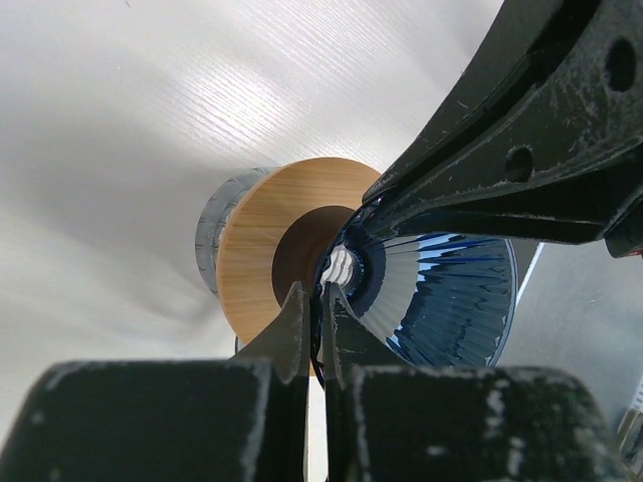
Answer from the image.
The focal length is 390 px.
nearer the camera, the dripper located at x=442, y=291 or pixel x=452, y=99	Pixel x=452, y=99
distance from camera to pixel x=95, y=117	0.241 m
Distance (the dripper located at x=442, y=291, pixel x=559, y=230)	0.067 m
